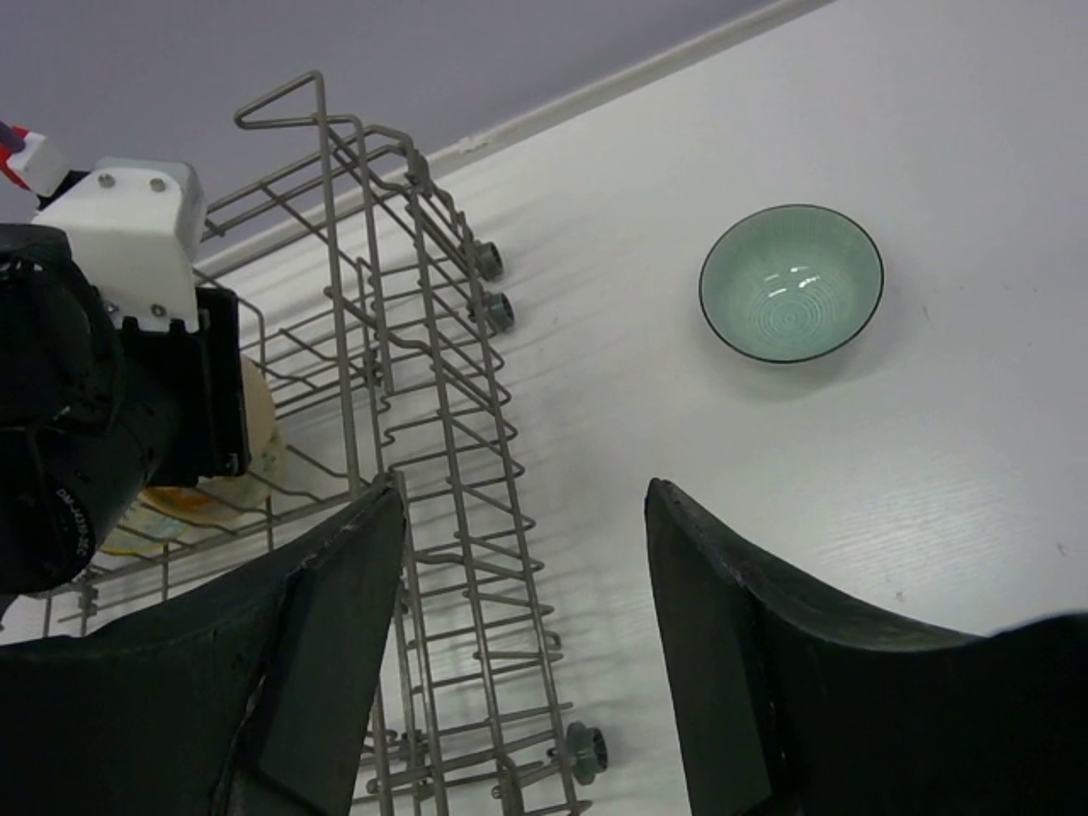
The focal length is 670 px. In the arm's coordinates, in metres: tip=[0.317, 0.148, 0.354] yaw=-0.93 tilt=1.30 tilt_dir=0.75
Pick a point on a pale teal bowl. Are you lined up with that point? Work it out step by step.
Pale teal bowl: at (793, 284)
Going straight down, the gripper lands at: (726, 627)
Error right in the image: about 0.072 m
Error up in the image: about 0.226 m
Image right, in the arm's axes = (cos(yaw), sin(yaw)) = (cos(-0.93), sin(-0.93)) = (0.598, -0.802)
Image up, in the arm's axes = (-sin(yaw), cos(yaw)) = (0.802, 0.598)
Move = error right * image right + error up * image up = 0.072 * (0.598, -0.802) + 0.226 * (0.802, 0.598) = (0.224, 0.077) m
New position = tip + move = (0.317, 0.148) + (0.224, 0.077) = (0.541, 0.225) m
Distance to move = sqrt(0.224^2 + 0.077^2) = 0.237 m
Lined up (within 0.02 m)? 0.237 >= 0.02, so no
